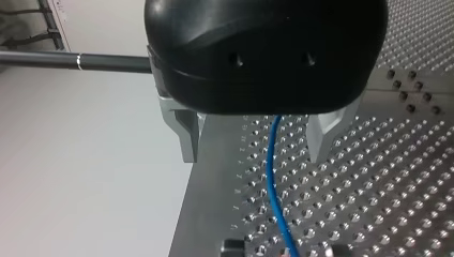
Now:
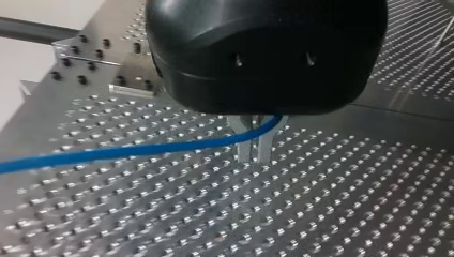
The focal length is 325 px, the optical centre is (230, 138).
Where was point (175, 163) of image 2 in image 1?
[351, 162]
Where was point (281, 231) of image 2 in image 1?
out of view
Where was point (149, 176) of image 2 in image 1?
[333, 174]
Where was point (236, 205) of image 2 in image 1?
[425, 196]
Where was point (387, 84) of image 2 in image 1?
out of view
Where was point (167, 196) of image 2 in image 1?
[358, 191]
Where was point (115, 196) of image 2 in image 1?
[313, 193]
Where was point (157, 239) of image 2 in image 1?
[367, 228]
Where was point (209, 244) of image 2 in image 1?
[416, 231]
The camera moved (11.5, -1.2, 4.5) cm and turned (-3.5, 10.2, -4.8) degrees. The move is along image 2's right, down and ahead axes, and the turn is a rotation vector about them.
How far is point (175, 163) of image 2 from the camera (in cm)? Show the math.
In image 1: (351, 162)
Lens distortion: small
Corrected for the turn = (351, 162) rotated by (3.5, -10.2, 4.8) degrees = (287, 149)
Parallax in x = 287 - 175 = 112 px
Pixels from centre = 287 - 230 = 57 px
Depth = (focal length * move right - pixels from centre * move ahead) / parallax = (325 * 11.5 - 57 * 4.5) / 112 = (3737.5 - 256.5) / 112 = 3481 / 112 = 31.1 cm
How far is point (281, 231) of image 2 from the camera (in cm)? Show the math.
In image 1: out of view, so can't triangulate
Depth: about 27.6 cm
